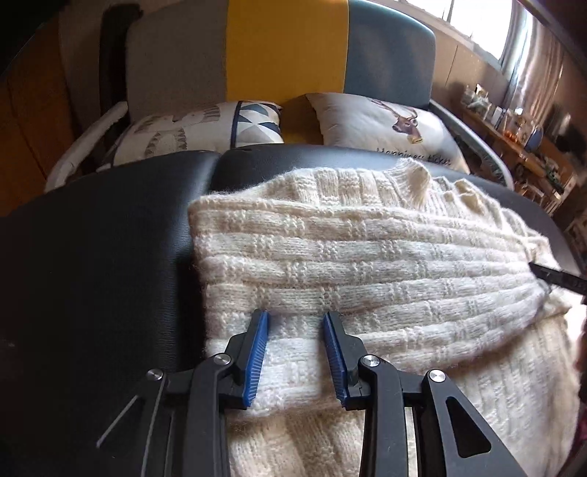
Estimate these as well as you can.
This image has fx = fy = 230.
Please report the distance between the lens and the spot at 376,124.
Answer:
50.5 centimeters
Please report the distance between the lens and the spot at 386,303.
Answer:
12.4 centimeters
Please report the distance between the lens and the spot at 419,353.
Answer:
10.8 centimeters
